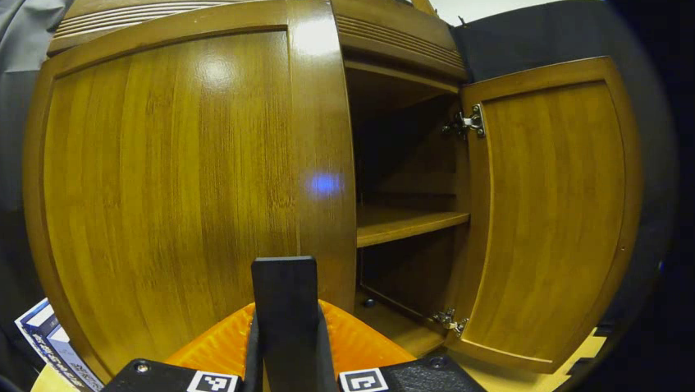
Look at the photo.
the dark handle at (284, 328) camera range ... 10.2 cm
point (349, 235) camera range ... 15.2 cm
point (131, 27) camera range ... 8.6 cm
point (249, 65) camera range ... 12.5 cm
